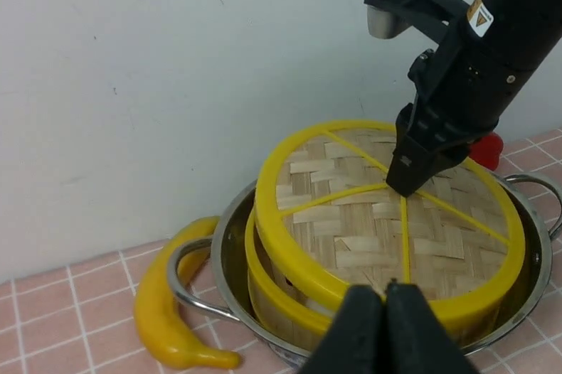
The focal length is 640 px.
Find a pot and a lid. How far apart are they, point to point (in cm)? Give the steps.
Pot: pixel (225, 242), depth ~ 51.3 cm
Lid: pixel (348, 234), depth ~ 46.9 cm
Difference in the image plane ~ 10.0 cm
Depth difference = 51.3 - 46.9 = 4.4 cm
Total distance = sqrt(difference in the image plane**2 + depth difference**2) = sqrt(10.0**2 + 4.4**2) = 10.9 cm
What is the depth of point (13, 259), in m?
0.569
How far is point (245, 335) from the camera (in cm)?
52.1
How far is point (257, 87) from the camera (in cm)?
59.0
